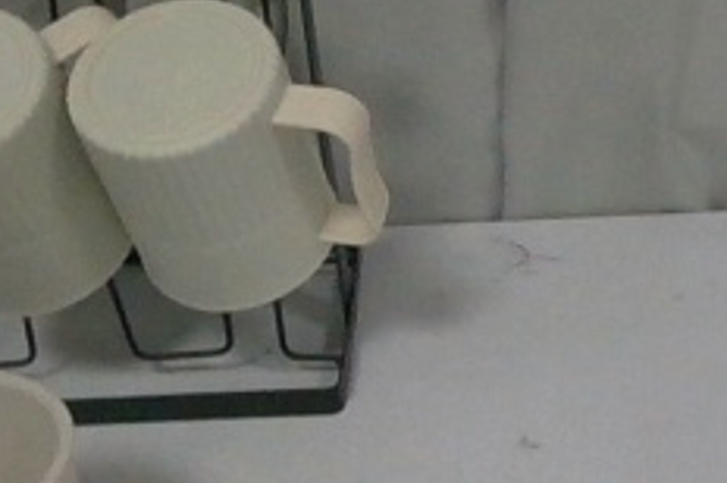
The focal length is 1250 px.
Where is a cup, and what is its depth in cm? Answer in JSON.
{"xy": [195, 130], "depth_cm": 41.5}
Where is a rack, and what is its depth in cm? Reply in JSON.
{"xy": [296, 359], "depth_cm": 53.1}
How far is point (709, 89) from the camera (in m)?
0.594
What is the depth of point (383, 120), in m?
0.597
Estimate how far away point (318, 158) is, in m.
0.460
